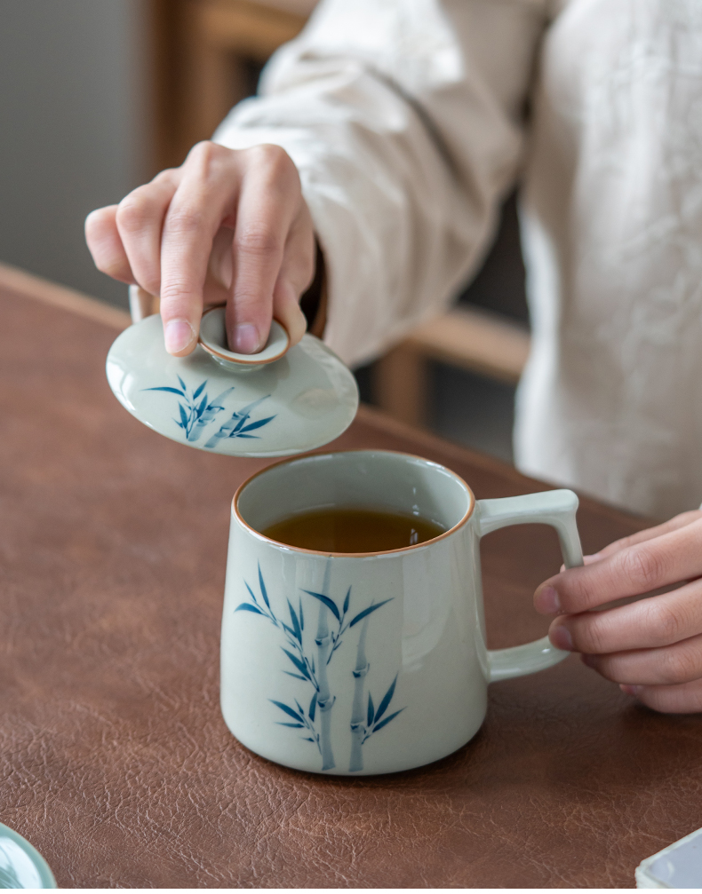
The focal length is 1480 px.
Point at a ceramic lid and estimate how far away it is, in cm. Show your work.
Location: (235, 390)
Edges: (107, 372), (356, 407)
Span in the image = sqrt((356 - 107)**2 + (407 - 372)**2) = 251 px
Physical span ~ 8.7 cm
Distance = focal length * physical span / span in the image = 1480 * 8.7 / 251 = 51.3 cm
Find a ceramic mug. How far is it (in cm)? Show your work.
Location: (369, 617)
Edges: (253, 748), (473, 496)
Span in the image = sqrt((473 - 253)**2 + (748 - 496)**2) = 335 px
Physical span ~ 11.4 cm
Distance = focal length * physical span / span in the image = 1480 * 11.4 / 335 = 50.4 cm
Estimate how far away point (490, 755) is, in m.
0.530
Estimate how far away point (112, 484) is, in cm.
70.4
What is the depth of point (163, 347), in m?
0.530
